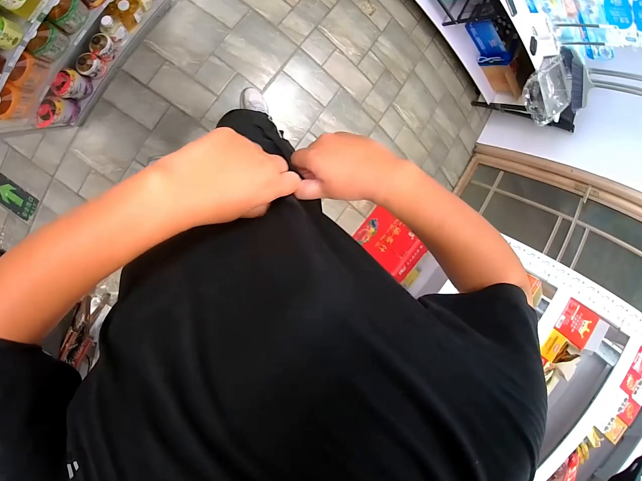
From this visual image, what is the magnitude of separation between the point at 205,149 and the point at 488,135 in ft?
7.575

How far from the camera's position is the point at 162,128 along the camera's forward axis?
116.9cm

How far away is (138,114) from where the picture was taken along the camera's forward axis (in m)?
1.083

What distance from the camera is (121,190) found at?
19.2 cm

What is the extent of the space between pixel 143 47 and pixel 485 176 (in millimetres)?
2191

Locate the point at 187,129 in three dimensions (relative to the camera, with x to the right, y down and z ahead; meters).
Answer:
(-0.583, -0.496, 1.217)

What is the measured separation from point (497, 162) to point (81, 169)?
98.04 inches

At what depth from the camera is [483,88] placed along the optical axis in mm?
1739

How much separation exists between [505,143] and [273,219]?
224.3 centimetres

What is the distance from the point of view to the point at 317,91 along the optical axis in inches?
55.86

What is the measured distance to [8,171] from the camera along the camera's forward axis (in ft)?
2.835

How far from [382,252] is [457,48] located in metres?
1.333

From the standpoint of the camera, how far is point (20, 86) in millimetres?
418

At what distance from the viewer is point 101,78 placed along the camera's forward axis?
33.74 inches

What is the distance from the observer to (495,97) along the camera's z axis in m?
1.786

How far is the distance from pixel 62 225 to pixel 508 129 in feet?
7.963

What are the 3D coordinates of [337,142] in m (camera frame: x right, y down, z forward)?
(0.021, -0.112, 0.345)

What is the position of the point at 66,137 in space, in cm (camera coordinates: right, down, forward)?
(-108.6, -43.7, 94.6)
